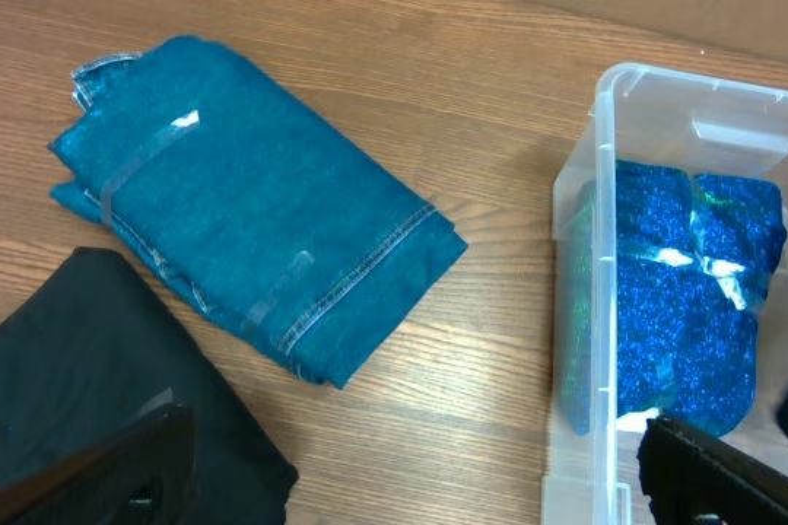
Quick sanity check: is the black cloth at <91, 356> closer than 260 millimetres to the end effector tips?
No.

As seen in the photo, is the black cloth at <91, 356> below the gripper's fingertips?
No.

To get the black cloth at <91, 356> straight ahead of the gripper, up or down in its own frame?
Down.

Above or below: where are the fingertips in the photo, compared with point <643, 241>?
Below.

